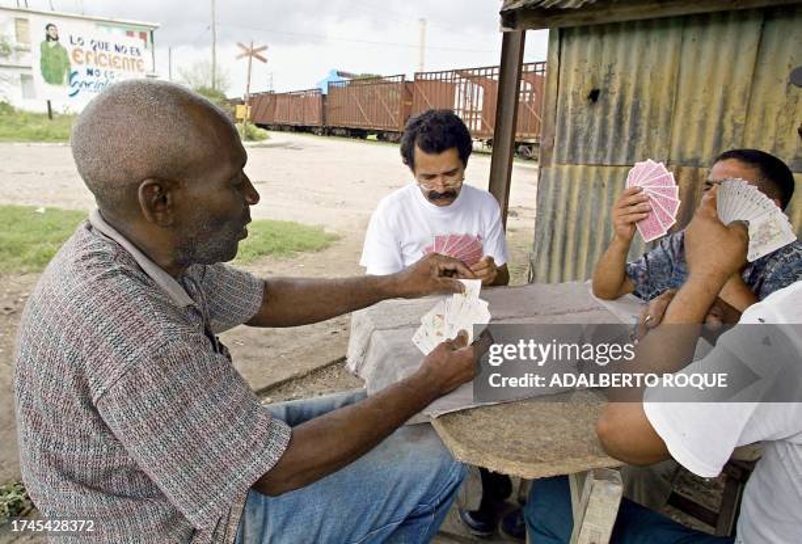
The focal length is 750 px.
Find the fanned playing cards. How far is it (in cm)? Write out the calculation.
Position in the image: (755, 215)
Edges: (721, 182), (782, 245)
Size in pixels = √((782 − 721)² + (245 − 182)²) = 88 px
Physical size ≈ 16.0 cm
Distance = focal length × physical size ÷ size in pixels = 750 × 16.0 ÷ 88 = 136.4 cm
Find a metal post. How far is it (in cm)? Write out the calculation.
Position in the image: (506, 119)
Edges: (503, 224), (514, 33)
Size in pixels = √((514 − 503)² + (224 − 33)²) = 191 px
Physical size ≈ 70.0 cm
Distance = focal length × physical size ÷ size in pixels = 750 × 70.0 ÷ 191 = 274.9 cm
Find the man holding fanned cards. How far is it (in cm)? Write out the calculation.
Position in the image: (451, 236)
Edges: (423, 114), (486, 531)
Size in pixels = √((486 − 423)² + (531 − 114)²) = 422 px
Physical size ≈ 111.6 cm
Distance = focal length × physical size ÷ size in pixels = 750 × 111.6 ÷ 422 = 198.3 cm
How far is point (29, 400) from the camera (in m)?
1.090
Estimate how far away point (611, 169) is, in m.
2.577
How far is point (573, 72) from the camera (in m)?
2.617
